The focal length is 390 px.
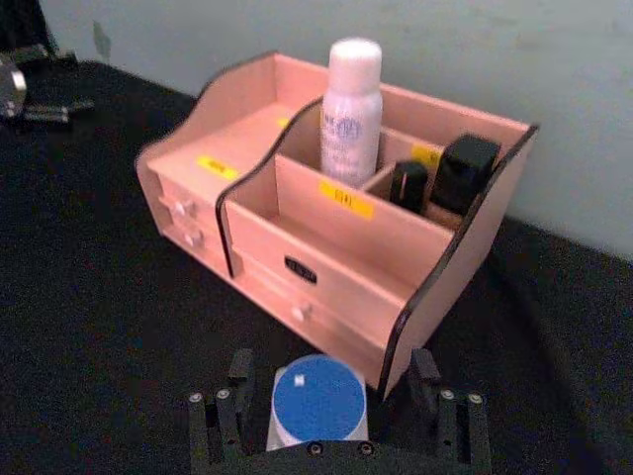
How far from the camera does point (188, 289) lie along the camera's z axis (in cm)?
35.5

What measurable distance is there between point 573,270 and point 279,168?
283 millimetres

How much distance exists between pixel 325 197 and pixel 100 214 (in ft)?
0.932

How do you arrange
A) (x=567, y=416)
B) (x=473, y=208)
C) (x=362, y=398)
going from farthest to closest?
(x=567, y=416)
(x=473, y=208)
(x=362, y=398)

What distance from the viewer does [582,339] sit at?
304mm

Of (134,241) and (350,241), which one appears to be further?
(134,241)

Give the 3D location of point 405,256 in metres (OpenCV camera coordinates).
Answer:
(0.066, 0.014, 0.283)

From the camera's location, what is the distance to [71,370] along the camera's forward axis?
0.297 m

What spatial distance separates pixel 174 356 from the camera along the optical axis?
30.5 centimetres

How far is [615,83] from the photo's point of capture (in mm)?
316

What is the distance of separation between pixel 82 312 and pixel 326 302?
0.722ft

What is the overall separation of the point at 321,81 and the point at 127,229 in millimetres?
258

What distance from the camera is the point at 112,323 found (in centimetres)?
32.8

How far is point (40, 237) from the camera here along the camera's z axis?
41.0cm

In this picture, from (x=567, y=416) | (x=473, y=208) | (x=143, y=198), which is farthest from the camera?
(x=143, y=198)

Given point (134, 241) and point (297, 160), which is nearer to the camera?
point (297, 160)

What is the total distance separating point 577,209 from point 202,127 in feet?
1.264

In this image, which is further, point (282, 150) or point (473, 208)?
point (282, 150)

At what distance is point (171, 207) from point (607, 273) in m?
0.410

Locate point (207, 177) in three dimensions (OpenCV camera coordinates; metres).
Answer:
(-0.093, -0.052, 0.339)

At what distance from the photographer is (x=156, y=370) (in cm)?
29.7

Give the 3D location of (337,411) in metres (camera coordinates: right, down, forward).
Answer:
(0.013, 0.096, 0.214)

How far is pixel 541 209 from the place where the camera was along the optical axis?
0.411 metres
